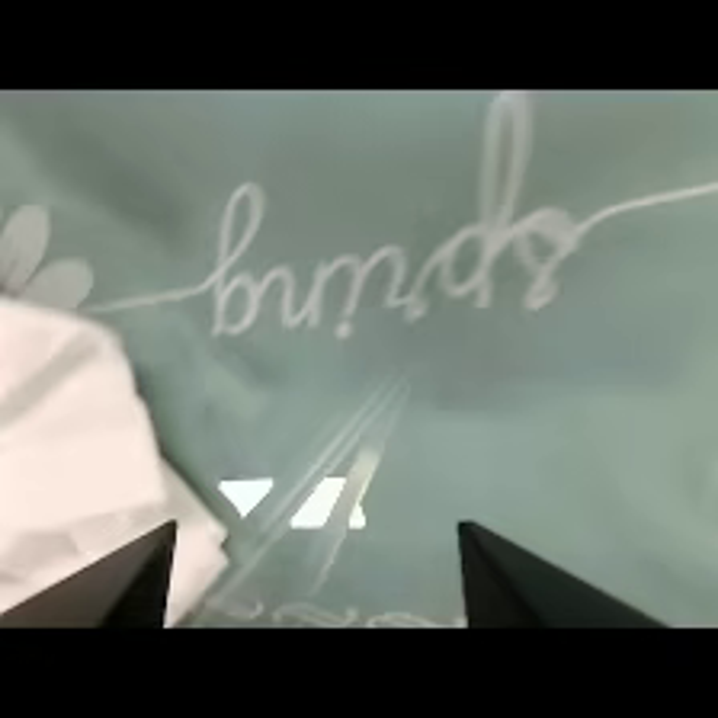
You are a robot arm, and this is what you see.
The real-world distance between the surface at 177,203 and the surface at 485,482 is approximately 0.113 m.
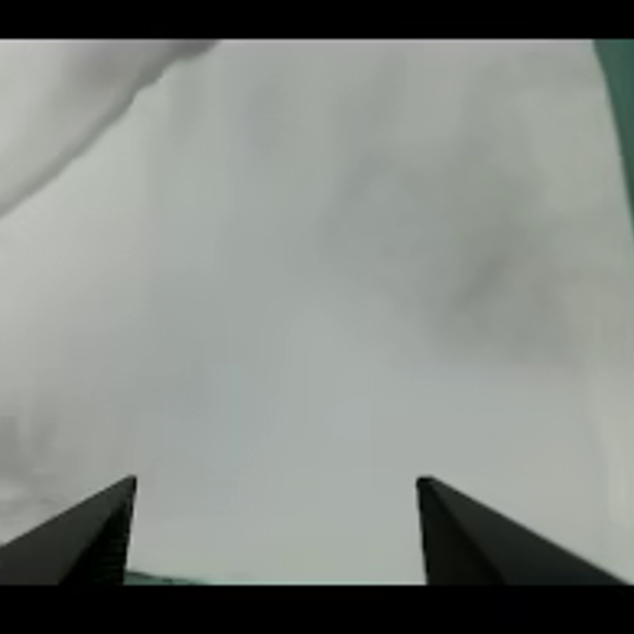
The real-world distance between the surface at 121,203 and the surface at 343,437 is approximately 0.130 m.
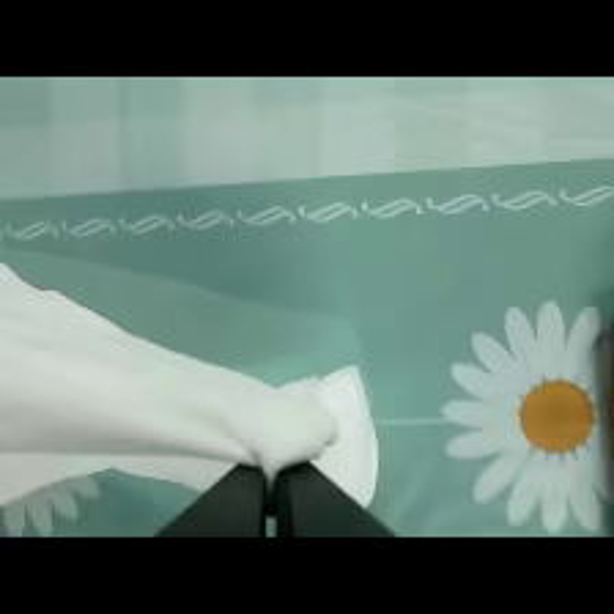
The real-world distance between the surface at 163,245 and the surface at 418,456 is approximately 0.197 m.
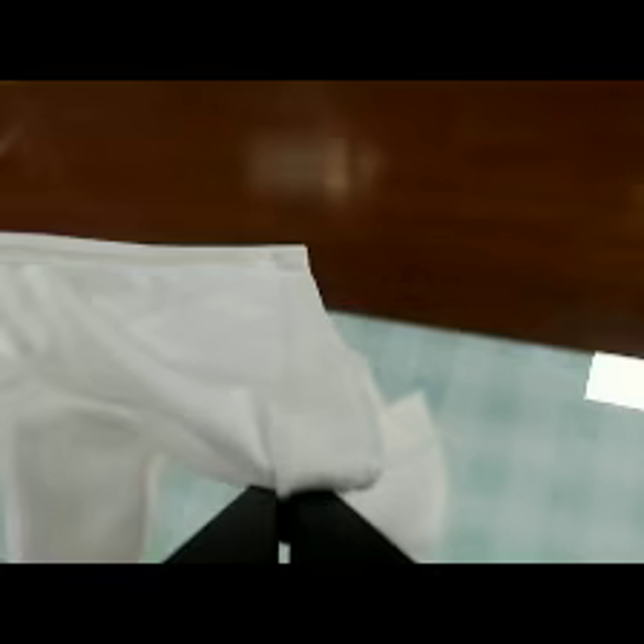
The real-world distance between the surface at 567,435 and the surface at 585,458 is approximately 0.020 m.
